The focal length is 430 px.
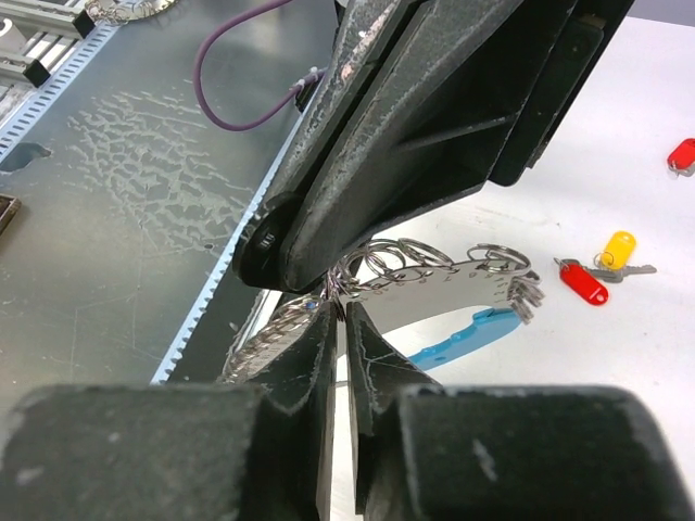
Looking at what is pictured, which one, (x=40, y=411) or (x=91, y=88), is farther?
(x=91, y=88)

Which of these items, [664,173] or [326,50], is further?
[326,50]

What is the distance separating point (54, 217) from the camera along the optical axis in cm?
48.4

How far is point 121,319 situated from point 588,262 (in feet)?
1.534

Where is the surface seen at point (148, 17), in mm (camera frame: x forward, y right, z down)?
(630, -299, -366)

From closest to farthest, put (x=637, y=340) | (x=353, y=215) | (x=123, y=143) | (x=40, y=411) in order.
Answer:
(x=40, y=411) < (x=353, y=215) < (x=637, y=340) < (x=123, y=143)

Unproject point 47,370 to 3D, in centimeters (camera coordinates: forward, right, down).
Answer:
(40.7, -29.1, 10.6)

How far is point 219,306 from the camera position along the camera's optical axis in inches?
16.56

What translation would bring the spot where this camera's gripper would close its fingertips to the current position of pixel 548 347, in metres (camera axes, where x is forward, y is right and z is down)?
(0.232, 0.184, 0.061)

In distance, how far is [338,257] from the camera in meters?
0.099

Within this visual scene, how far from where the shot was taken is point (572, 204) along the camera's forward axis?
44.2cm

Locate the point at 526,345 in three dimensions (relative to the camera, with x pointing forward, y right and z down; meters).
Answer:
(0.384, 0.163, 0.076)

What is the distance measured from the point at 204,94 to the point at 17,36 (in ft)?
1.062

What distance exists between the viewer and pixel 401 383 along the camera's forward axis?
0.079 meters

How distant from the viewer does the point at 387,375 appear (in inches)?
3.29

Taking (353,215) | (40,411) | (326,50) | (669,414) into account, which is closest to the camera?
(40,411)

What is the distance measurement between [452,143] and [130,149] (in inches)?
19.86

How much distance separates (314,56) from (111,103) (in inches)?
10.91

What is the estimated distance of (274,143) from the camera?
1.660ft

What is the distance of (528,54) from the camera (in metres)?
0.107

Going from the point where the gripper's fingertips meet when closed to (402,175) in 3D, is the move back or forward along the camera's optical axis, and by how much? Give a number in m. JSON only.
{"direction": "back", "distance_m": 0.041}

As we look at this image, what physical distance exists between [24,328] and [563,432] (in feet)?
1.731

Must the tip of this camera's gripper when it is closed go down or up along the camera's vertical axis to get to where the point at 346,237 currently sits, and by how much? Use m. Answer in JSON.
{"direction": "up", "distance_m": 0.022}

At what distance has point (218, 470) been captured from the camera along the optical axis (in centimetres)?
3.1

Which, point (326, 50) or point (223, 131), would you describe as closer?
point (223, 131)

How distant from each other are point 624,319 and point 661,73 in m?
0.331

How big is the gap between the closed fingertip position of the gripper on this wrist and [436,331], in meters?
0.266
